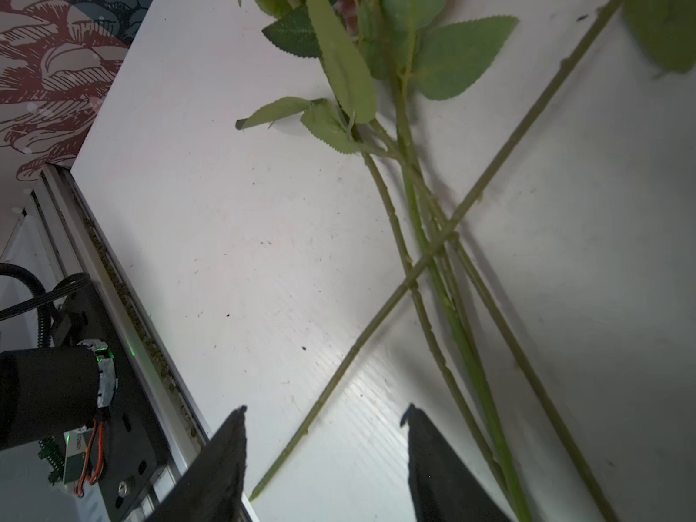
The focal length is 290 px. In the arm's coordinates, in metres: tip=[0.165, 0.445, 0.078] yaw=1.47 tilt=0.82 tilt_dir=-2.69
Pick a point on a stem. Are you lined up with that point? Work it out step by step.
Stem: pixel (568, 64)
Spot straight below the gripper: (387, 385)
Offset right in the image ≈ 0.093 m
Offset up in the image ≈ 0.138 m
Image right, in the arm's axes = (cos(yaw), sin(yaw)) = (cos(1.47), sin(1.47)) = (0.101, 0.995)
Image up, in the arm's axes = (-sin(yaw), cos(yaw)) = (-0.995, 0.101)
Move = offset right × image right + offset up × image up = 0.093 × (0.101, 0.995) + 0.138 × (-0.995, 0.101) = (-0.128, 0.106) m
New position = tip + move = (0.165, 0.445) + (-0.128, 0.106) = (0.037, 0.551) m
Length of the move = √((-0.128)² + 0.106²) = 0.166 m
Lined up (within 0.02 m)? 0.166 ≥ 0.02, so no
